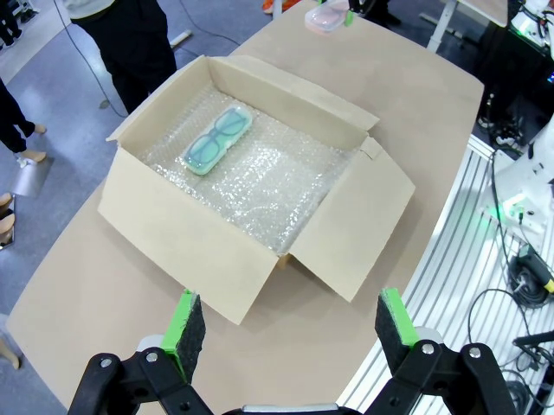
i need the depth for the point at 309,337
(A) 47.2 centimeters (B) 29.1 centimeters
(A)
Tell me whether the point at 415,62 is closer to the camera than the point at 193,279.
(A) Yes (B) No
(B)
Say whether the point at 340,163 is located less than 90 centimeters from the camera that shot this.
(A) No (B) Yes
(B)
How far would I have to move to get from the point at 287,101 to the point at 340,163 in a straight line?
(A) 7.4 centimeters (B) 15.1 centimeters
(B)
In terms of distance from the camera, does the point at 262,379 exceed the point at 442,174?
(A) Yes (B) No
(B)
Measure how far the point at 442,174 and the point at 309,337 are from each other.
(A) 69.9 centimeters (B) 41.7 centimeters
(B)
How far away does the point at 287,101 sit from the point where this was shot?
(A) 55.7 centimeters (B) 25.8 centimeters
(A)
